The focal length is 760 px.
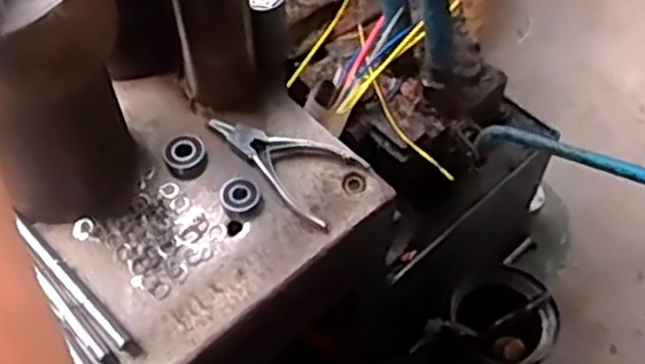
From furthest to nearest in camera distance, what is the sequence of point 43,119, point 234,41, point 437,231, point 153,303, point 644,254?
1. point 644,254
2. point 437,231
3. point 234,41
4. point 153,303
5. point 43,119

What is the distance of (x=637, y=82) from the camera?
124.1 centimetres

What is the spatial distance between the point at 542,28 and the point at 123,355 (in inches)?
38.89

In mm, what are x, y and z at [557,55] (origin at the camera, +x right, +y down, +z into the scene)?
(385, -208, 1263)

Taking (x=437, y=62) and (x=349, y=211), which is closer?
(x=349, y=211)

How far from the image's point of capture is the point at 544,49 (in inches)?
50.01

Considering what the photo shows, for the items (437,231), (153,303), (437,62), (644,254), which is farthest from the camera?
(644,254)

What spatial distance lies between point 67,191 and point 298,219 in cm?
17.8

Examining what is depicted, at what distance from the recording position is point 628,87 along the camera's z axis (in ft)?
4.059

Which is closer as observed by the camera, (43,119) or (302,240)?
(43,119)

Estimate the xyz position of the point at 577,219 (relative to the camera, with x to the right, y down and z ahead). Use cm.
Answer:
(35.4, 5.2, 107.7)

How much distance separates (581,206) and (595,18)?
14.97 inches

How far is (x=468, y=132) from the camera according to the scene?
2.505ft

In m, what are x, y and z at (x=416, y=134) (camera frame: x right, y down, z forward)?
(0.091, -0.047, 0.750)

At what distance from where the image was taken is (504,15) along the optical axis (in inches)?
51.58

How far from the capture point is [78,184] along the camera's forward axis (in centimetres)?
56.0

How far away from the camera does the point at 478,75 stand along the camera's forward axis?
793 millimetres

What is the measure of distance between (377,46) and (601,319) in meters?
0.518

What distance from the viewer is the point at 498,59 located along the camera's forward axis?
1280mm

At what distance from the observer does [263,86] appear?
26.27 inches

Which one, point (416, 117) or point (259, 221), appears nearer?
point (259, 221)

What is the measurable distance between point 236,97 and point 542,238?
575 mm

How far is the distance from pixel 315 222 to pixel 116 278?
157 millimetres
